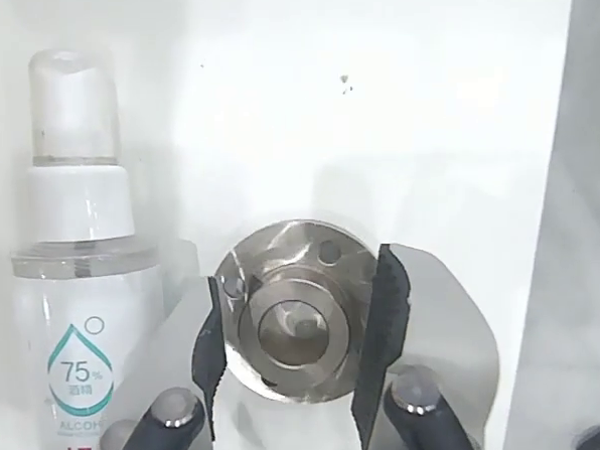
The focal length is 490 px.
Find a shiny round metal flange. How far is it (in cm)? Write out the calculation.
Location: (297, 284)
Edge pixels: (275, 398), (303, 221)
Apparent size = √((303 - 275)² + (398 - 221)²) = 179 px
Actual size ≈ 4.9 cm
Depth = focal length × actual size / apparent size = 490 × 4.9 / 179 = 13.4 cm
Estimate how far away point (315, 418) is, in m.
0.160
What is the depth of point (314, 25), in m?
0.130
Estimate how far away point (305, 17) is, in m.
0.130
